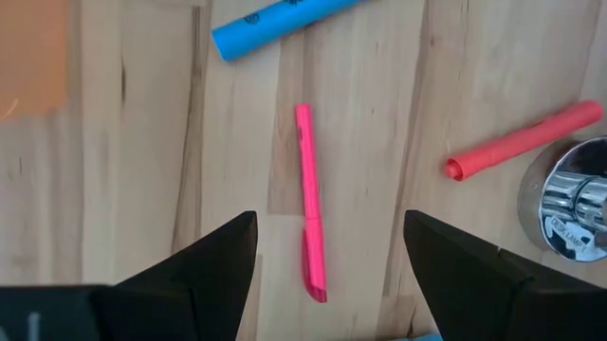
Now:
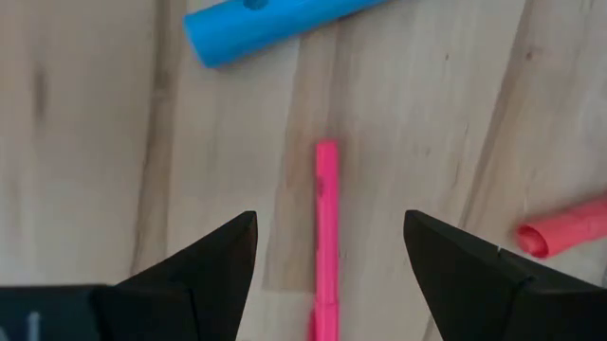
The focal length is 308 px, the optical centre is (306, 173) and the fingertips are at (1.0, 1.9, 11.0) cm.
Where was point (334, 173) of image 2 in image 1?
[309, 126]
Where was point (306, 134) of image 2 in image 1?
[289, 103]
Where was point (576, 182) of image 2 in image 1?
[481, 128]
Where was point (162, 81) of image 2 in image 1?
[196, 72]
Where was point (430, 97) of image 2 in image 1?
[369, 73]
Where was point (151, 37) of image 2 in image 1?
[189, 44]
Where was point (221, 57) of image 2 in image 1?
[234, 54]
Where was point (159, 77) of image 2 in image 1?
[195, 69]
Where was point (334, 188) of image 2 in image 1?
[309, 136]
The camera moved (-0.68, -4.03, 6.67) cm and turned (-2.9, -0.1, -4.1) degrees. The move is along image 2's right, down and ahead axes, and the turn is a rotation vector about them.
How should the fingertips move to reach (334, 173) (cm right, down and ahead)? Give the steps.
Same point in image 1: (309, 126)
Lens distortion: small
Corrected for the turn = (309, 126) rotated by (2.9, 0.1, 4.1) degrees = (314, 110)
Shift in y = 110 - 173 = -63 px
Pixels from centre = 110 - 173 = -63 px
Depth = (focal length * move down - pixels from centre * move ahead) / shift = (308 * (-4.03) - (-63) * 6.67) / (-63) = (-1241.24 - (-420.21)) / (-63) = -821.03 / (-63) = 13.0 cm
Right of the camera = (x - centre x) * depth / focal length = (334 - 306) * 13.0 / 308 = 1.2 cm
Down from the camera = (y - centre y) * depth / focal length = (173 - 173) * 13.0 / 308 = 0.0 cm
From the fingertips = (right, down, depth) - fingertips = (1.2, 0.0, 13.0) - (1.0, 1.9, 11.0) = (0.2, -1.9, 2.0) cm
Between the fingers? no
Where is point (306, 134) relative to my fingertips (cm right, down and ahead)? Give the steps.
Same point in image 1: (289, 103)
Lens distortion: small
Corrected for the turn = (289, 103) rotated by (2.9, 0.1, 4.1) degrees = (295, 85)
Shift in y = 85 - 134 = -49 px
Pixels from centre = 85 - 173 = -88 px
Depth = (focal length * move down - pixels from centre * move ahead) / shift = (308 * (-4.03) - (-88) * 6.67) / (-49) = (-1241.24 - (-586.96)) / (-49) = -654.28 / (-49) = 13.4 cm
Right of the camera = (x - centre x) * depth / focal length = (306 - 306) * 13.4 / 308 = 0.0 cm
Down from the camera = (y - centre y) * depth / focal length = (134 - 173) * 13.4 / 308 = -1.7 cm
From the fingertips = (right, down, depth) - fingertips = (0.0, -1.7, 13.4) - (1.0, 1.9, 11.0) = (-1.0, -3.6, 2.4) cm
Between the fingers? no
